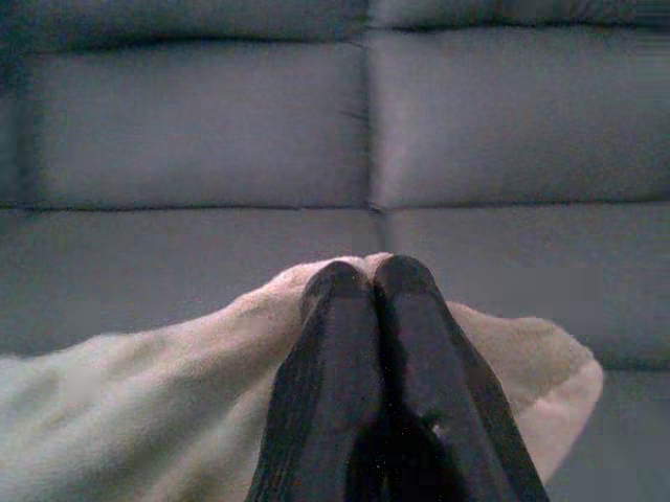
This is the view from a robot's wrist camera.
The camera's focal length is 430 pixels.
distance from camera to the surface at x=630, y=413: 35.5 centimeters.
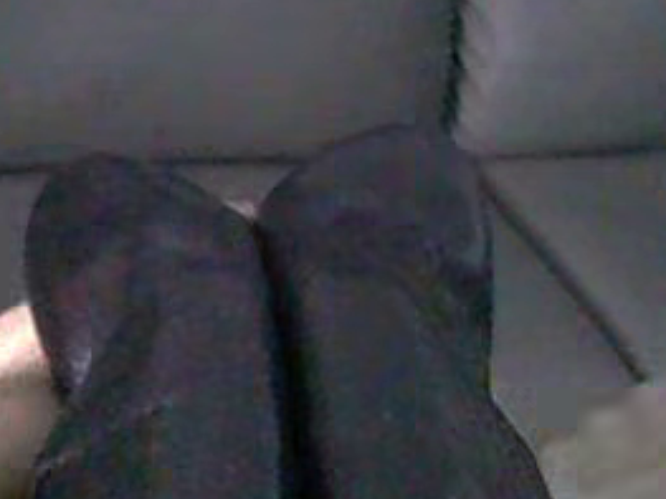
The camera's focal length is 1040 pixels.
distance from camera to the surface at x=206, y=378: 6.4 centimeters.
